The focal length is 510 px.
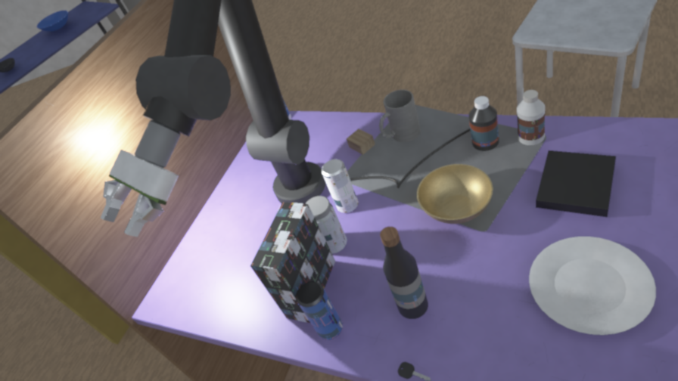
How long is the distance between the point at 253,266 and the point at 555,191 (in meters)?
0.629

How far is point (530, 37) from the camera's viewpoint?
2.036m

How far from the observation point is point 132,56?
1.118 metres

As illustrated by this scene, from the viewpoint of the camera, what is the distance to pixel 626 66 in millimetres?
2444

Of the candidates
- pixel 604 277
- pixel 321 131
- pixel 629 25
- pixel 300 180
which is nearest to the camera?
pixel 604 277

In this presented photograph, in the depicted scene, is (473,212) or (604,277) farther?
(473,212)

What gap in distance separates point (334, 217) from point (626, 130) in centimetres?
68.2

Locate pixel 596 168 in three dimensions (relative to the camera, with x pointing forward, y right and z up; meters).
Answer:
(1.072, 0.537, 0.046)

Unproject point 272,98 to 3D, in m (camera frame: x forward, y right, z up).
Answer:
(1.099, -0.143, 0.196)

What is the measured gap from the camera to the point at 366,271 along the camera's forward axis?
108.7cm

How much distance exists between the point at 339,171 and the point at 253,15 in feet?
1.196

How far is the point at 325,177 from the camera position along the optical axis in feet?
3.727

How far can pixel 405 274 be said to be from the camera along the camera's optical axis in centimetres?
88.2

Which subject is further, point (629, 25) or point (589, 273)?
point (629, 25)

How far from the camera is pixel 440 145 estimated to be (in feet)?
4.201

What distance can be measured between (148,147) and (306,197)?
501 mm

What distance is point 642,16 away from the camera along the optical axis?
193.5 centimetres
